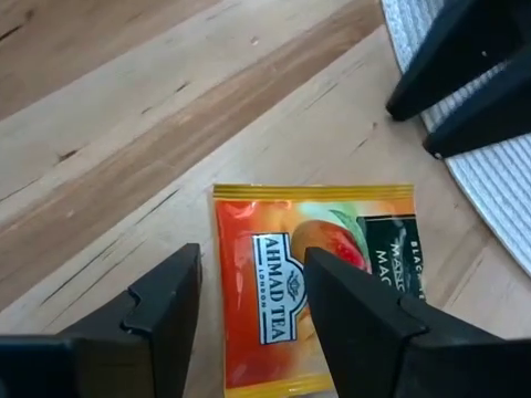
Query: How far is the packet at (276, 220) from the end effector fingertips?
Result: I'd put it at 0.6 inches.
